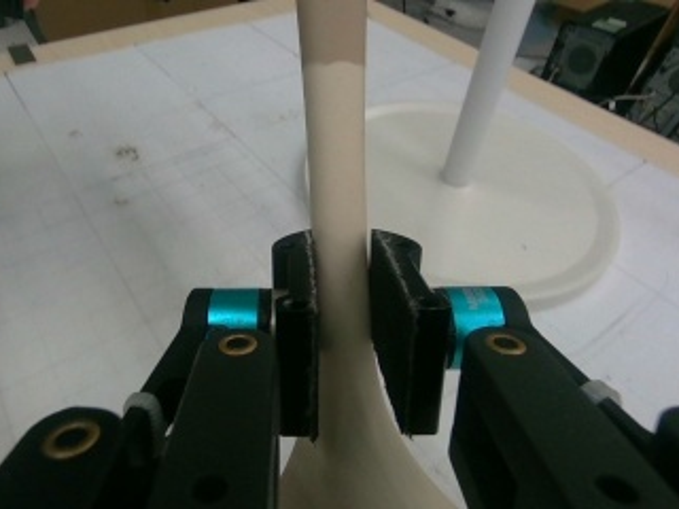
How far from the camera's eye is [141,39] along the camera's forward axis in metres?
0.470

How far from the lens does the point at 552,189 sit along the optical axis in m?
0.327

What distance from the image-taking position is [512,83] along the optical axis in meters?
0.468

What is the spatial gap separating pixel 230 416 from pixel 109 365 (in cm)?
19.2

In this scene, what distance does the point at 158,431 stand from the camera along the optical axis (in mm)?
60

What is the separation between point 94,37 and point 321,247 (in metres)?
0.534

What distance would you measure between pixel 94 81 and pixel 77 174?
141 mm

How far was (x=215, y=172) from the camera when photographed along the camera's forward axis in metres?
0.321

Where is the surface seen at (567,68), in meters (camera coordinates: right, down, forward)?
(0.721, -0.592, 1.537)

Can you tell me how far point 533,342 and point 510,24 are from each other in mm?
225

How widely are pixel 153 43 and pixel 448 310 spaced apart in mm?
495

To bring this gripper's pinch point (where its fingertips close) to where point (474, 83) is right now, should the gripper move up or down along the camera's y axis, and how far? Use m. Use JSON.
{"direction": "up", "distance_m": 0.105}

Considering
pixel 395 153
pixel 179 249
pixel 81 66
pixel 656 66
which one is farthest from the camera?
pixel 656 66

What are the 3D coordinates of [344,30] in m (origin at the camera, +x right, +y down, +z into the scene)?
(0.001, -0.045, 0.093)

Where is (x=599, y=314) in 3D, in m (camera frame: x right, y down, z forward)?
(0.143, 0.033, 0.269)

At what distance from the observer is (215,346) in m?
0.064

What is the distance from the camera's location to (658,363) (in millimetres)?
251

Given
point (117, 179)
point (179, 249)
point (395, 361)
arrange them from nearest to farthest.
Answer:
point (395, 361)
point (179, 249)
point (117, 179)

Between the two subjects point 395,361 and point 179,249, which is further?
point 179,249

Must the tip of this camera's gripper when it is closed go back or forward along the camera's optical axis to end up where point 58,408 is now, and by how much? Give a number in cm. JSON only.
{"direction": "forward", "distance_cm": 8.2}

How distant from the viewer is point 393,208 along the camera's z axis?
296 mm

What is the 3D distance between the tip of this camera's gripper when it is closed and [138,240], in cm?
19.7

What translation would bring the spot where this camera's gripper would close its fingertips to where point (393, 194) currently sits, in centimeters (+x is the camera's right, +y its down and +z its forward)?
(3.7, -4.6, 19.3)

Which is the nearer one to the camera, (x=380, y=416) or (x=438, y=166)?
(x=380, y=416)

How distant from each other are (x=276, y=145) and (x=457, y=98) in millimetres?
182

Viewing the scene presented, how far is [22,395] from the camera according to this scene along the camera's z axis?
0.645ft

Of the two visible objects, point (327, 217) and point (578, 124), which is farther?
point (578, 124)
